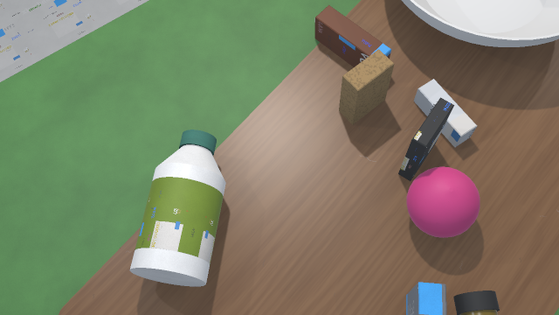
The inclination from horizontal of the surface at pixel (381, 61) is 0°.
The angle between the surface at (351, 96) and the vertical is 0°.
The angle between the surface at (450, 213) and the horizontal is 38°.
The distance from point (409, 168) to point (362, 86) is 80 millimeters.
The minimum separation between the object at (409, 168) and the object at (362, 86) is 50 millimeters.
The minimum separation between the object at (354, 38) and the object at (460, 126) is 40 millimeters.
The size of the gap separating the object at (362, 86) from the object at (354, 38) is 5 millimeters.
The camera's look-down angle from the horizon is 66°.
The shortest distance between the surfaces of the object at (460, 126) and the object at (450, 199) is 37 millimeters.
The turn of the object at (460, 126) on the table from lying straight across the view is 57°.
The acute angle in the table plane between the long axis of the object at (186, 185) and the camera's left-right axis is 82°.
